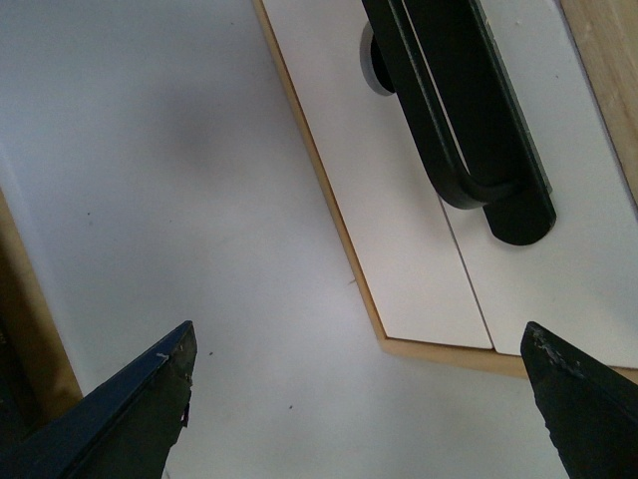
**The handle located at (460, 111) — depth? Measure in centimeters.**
14.9 cm

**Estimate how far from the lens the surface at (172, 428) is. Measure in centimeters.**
8.9 cm

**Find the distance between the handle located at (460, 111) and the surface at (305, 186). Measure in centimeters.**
16.4 cm

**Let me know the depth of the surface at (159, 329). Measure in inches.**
9.7 in

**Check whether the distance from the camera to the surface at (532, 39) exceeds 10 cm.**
Yep

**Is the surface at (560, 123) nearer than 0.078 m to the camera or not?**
Nope

